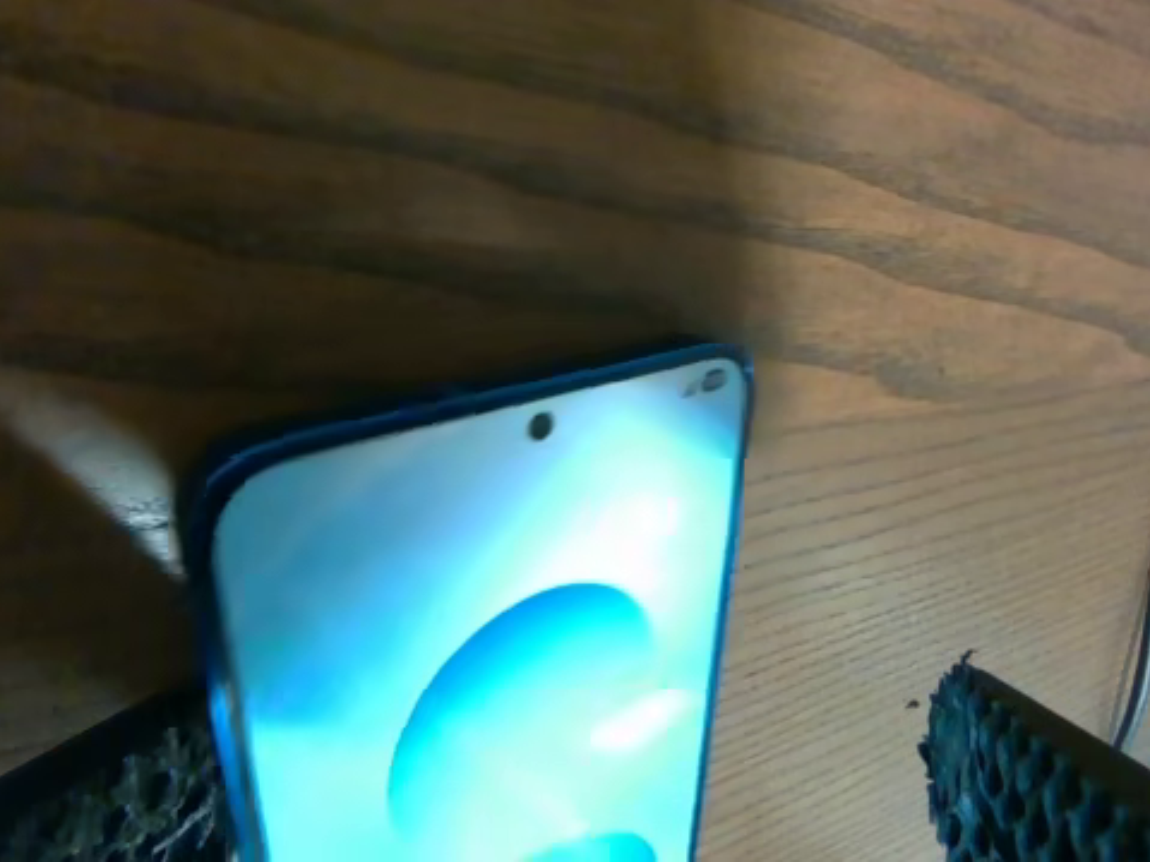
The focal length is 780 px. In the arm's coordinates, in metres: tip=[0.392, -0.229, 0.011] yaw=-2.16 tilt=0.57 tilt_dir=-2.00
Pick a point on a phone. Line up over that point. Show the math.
Phone: at (459, 553)
Going straight down, the gripper lands at: (543, 655)
Gap right in the picture ~ -0.011 m
Gap up in the picture ~ 0.019 m
Picture right, in the arm's axes = (cos(yaw), sin(yaw)) = (cos(-2.16), sin(-2.16)) = (-0.556, -0.831)
Picture up, in the arm's axes = (-sin(yaw), cos(yaw)) = (0.831, -0.556)
Move = gap right * picture right + gap up * picture up = -0.011 * (-0.556, -0.831) + 0.019 * (0.831, -0.556) = (0.022, -0.001) m
New position = tip + move = (0.392, -0.229) + (0.022, -0.001) = (0.414, -0.230) m
Length of the move = sqrt(0.022**2 + (-0.001)**2) = 0.022 m
Lined up to begin with (within 0.02 m)? 0.022 >= 0.02, so no
